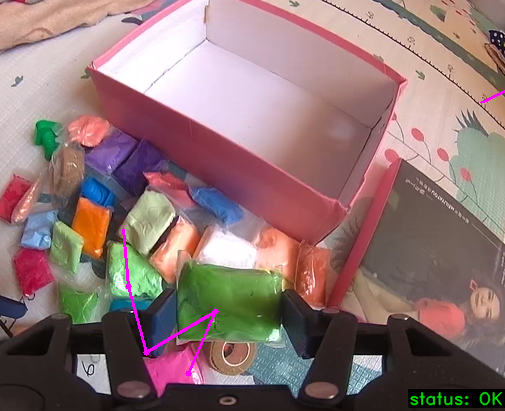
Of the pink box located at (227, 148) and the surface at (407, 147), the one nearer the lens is the pink box located at (227, 148).
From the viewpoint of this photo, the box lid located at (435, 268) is 31.9 cm away.
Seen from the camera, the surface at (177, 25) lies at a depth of 35.8 cm.
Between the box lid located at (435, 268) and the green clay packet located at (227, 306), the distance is 29.3 cm.
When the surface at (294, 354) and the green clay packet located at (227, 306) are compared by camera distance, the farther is the surface at (294, 354).
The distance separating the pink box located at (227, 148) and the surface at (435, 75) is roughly 50.5 cm.
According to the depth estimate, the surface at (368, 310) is 29.0 cm from the camera.
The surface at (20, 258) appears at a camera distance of 27.9 cm.
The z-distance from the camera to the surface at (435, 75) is 51.3 cm.
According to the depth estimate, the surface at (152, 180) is 31.2 cm from the camera.
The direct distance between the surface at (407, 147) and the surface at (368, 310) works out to 25.5 cm.
